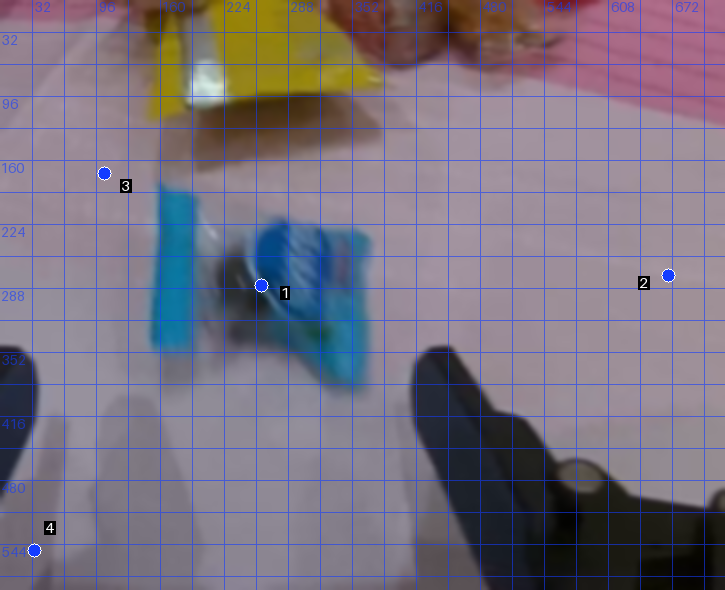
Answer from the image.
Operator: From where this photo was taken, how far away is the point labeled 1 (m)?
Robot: 0.136 m
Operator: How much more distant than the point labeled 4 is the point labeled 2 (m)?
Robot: 0.051 m
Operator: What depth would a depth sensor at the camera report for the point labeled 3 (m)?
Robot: 0.178 m
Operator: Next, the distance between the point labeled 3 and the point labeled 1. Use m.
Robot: 0.080 m
